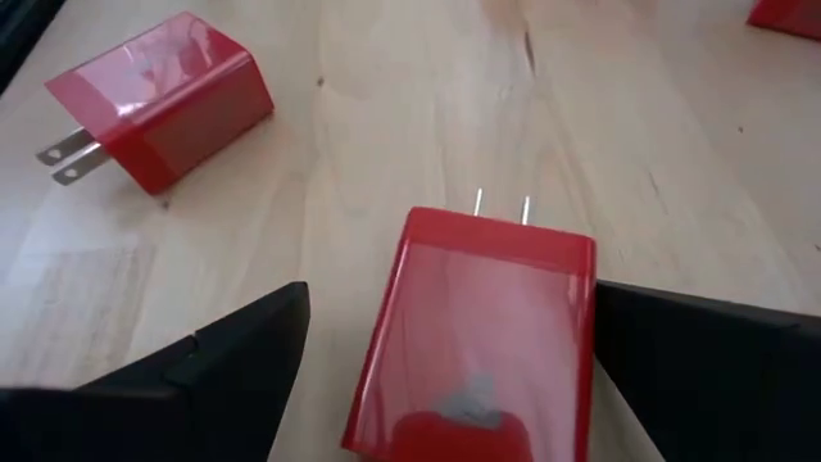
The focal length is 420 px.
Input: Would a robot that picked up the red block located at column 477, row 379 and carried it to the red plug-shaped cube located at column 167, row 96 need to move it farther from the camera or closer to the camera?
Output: farther
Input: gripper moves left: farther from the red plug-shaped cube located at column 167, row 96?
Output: nope
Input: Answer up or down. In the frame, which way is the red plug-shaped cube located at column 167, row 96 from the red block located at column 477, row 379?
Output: up
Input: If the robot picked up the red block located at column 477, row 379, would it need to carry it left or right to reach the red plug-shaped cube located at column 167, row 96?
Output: left
